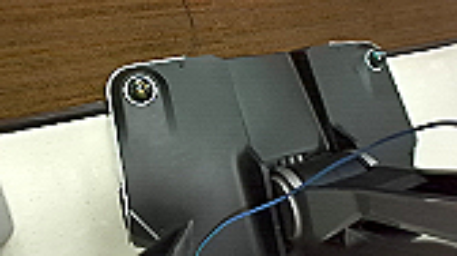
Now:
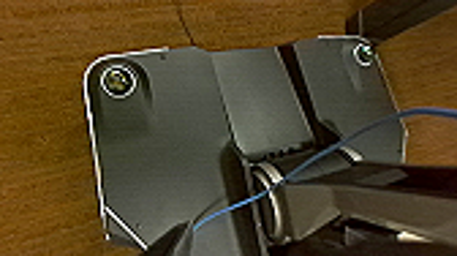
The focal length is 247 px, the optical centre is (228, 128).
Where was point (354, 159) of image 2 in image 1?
[370, 164]
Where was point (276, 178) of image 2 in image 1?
[295, 183]
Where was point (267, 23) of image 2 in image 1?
[276, 28]
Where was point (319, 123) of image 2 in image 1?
[333, 129]
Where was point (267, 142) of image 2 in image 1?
[283, 148]
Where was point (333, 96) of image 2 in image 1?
[345, 102]
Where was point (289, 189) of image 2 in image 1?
[310, 194]
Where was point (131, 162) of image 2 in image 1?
[154, 168]
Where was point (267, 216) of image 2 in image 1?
[286, 220]
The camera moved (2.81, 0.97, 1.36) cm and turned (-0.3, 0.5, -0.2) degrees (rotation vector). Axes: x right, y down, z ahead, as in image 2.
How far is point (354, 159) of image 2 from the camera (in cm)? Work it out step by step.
Match in image 1: (370, 164)
Lens distortion: small
Without the rotation = (370, 164) rotated by (0.3, -0.5, 0.2) degrees = (367, 163)
Disparity in x = 367 − 354 = 13 px
Pixels from centre = 367 − 228 = 139 px
Depth = (focal length × move right − pixels from centre × move ahead) / disparity = (247 × 2.81 − 139 × 1.36) / 13 = (694.07 − 189.04) / 13 = 505.03 / 13 = 38.8 cm
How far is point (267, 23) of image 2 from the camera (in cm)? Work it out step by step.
Match in image 1: (276, 28)
Lens distortion: small
Without the rotation = (276, 28) rotated by (0.3, -0.5, 0.2) degrees = (274, 27)
Disparity in x = 274 − 267 = 7 px, too small to triangulate
Depth ≈ 82.0 cm
